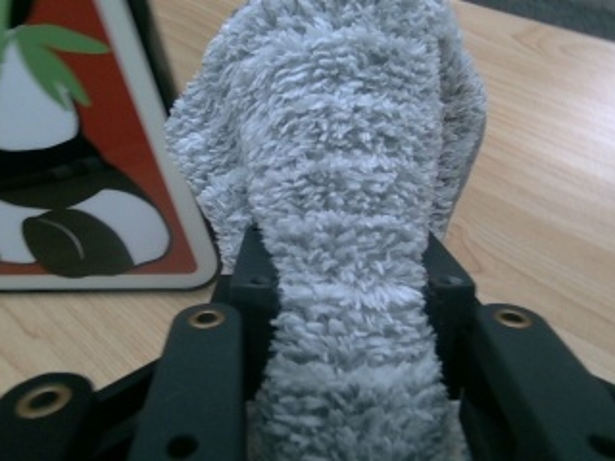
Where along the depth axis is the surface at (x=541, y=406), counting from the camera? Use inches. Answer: 2 in.
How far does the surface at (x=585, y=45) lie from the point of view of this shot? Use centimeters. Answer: 26 cm.
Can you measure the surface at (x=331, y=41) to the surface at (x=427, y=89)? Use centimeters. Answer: 2 cm.
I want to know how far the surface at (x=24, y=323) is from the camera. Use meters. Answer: 0.22 m.
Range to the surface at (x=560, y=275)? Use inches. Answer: 8 in.
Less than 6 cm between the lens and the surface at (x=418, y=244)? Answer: No.
